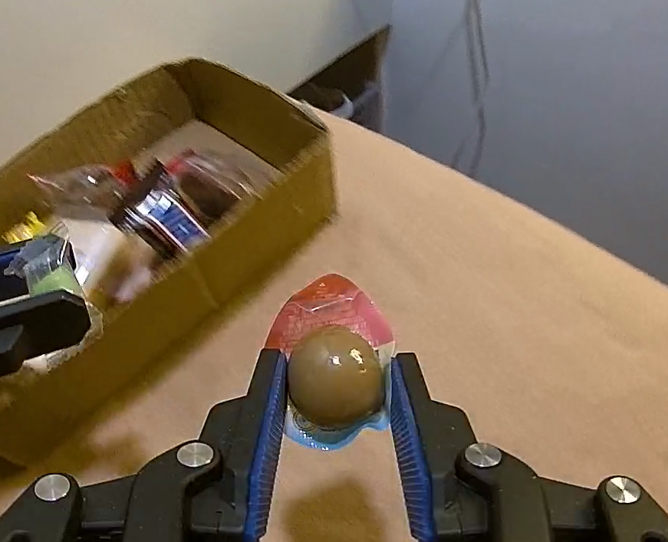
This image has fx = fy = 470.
- point 208,40 depth (from camera): 18 inches
- distance camera to point 472,468: 3 inches
- point 301,492 vs point 555,520 nearer camera: point 555,520
- Euclidean point 555,520–point 208,40: 20 inches
- farther one between point 378,346 and point 175,403: point 175,403
- camera depth of point 469,393: 9 inches
